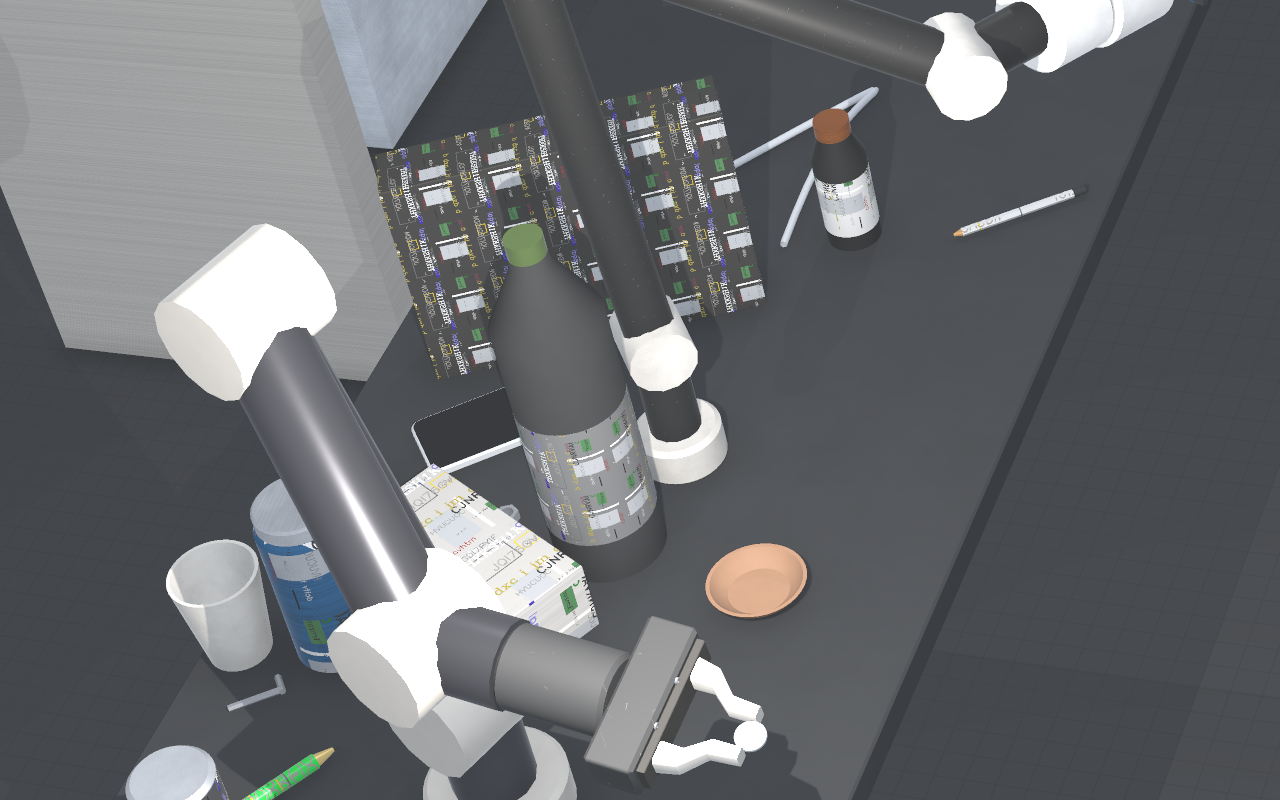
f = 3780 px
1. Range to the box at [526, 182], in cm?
299
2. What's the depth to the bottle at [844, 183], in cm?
308
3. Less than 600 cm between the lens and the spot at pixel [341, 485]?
yes
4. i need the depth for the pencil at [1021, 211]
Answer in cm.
312
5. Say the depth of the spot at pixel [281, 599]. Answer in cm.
284
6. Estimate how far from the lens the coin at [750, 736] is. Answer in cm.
241
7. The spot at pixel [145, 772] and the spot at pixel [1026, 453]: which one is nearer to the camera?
spot at pixel [145, 772]
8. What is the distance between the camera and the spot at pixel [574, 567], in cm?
282
